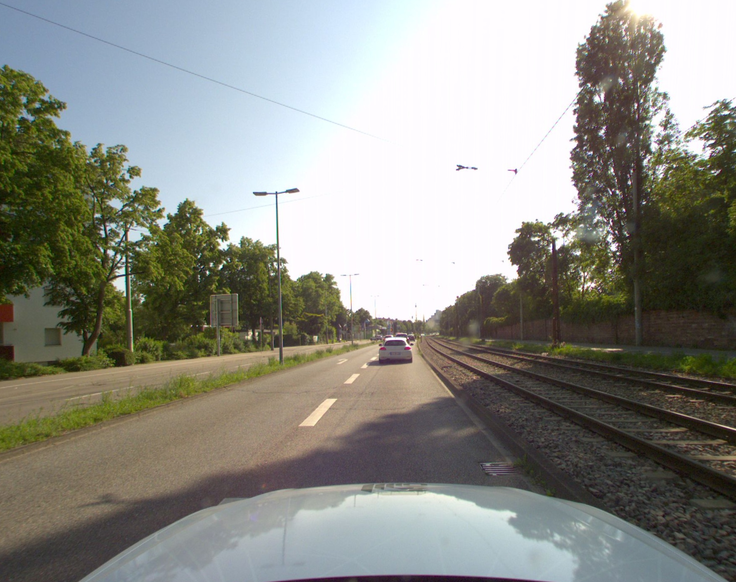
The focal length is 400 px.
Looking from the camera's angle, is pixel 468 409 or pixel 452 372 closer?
pixel 468 409

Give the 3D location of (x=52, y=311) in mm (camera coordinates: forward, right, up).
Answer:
(28772, -21382, -1498)

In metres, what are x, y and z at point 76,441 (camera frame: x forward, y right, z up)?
(6.20, -4.41, -2.27)

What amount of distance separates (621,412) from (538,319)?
40.4 metres

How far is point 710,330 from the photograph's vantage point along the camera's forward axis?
18.3m

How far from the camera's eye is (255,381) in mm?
14206

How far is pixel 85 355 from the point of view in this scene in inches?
967

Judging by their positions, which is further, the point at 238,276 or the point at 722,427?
the point at 238,276

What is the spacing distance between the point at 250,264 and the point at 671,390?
161 ft

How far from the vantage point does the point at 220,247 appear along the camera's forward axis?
1964 inches

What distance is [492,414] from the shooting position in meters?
6.66

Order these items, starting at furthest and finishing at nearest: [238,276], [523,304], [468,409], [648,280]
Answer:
[238,276] > [523,304] > [648,280] > [468,409]

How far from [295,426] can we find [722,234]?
69.4 feet

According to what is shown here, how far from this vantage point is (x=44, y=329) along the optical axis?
28.4m

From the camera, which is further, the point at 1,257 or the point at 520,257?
the point at 520,257

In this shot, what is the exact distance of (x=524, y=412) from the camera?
22.7 ft

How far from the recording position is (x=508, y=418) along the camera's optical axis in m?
6.35

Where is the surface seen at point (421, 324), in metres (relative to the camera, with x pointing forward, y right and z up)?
(67.65, 9.15, -5.69)

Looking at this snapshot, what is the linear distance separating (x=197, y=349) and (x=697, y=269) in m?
37.1

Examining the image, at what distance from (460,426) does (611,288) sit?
2544 cm

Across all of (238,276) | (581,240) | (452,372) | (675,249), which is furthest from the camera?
(238,276)

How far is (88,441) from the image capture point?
613 centimetres

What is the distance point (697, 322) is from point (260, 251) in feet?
155
